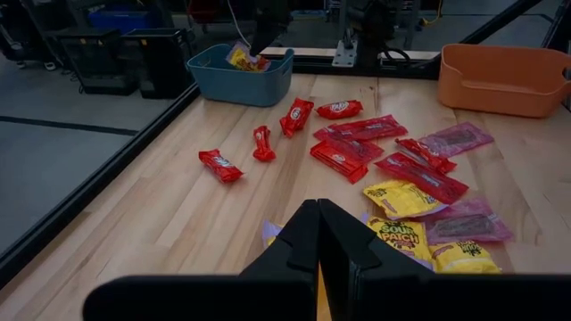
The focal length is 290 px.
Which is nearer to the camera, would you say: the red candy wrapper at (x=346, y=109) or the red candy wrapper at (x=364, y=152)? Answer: The red candy wrapper at (x=364, y=152)
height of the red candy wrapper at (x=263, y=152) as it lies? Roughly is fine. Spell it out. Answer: Two centimetres
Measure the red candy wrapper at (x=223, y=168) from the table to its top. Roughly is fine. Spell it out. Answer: Two centimetres
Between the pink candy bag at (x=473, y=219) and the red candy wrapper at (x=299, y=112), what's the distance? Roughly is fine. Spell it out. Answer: Thirty-one centimetres
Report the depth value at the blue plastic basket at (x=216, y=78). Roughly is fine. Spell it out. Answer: Fifty-seven centimetres
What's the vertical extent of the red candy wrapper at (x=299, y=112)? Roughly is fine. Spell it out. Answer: Three centimetres
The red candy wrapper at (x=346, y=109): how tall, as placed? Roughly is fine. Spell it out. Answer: Two centimetres
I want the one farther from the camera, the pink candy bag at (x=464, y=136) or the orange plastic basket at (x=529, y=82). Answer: The orange plastic basket
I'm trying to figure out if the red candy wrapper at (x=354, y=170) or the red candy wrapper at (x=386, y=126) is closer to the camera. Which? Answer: The red candy wrapper at (x=354, y=170)
